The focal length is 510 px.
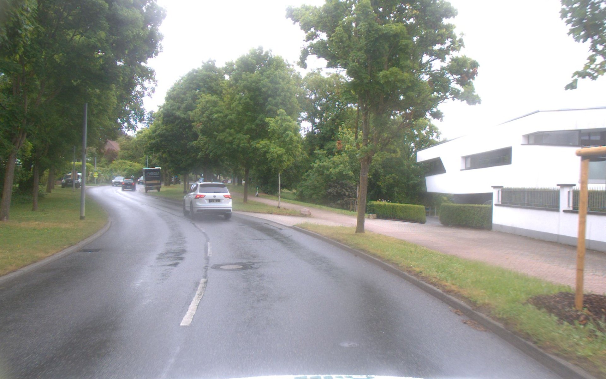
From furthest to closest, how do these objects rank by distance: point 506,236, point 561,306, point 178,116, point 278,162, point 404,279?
point 178,116
point 278,162
point 506,236
point 404,279
point 561,306

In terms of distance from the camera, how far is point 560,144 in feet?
94.9

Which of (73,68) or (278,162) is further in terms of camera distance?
(278,162)

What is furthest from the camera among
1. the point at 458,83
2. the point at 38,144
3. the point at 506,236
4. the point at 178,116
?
the point at 178,116

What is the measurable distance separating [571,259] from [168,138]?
37.8 m

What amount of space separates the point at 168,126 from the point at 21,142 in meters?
29.4

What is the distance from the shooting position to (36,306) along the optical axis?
21.9ft

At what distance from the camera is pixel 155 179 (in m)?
61.7

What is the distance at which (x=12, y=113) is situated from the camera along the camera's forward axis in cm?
1665

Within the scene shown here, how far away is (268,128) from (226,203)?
12.9 meters

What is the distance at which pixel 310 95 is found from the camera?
218 feet

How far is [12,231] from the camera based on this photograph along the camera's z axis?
14.1m

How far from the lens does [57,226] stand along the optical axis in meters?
16.5

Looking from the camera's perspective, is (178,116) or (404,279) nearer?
(404,279)

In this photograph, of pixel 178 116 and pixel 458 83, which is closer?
pixel 458 83

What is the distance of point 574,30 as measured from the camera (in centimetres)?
559

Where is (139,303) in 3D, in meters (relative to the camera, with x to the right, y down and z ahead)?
(-2.25, 1.49, 6.81)

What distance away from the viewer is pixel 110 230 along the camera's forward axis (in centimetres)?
1789

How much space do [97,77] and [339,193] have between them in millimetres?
36715

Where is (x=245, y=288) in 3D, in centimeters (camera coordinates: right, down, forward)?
(-95, 149, 778)

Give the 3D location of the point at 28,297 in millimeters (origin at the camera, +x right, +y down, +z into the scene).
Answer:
(-3982, 1511, 7264)

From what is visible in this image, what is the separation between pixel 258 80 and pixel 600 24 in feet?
99.1

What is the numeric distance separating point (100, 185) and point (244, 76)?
52844 mm
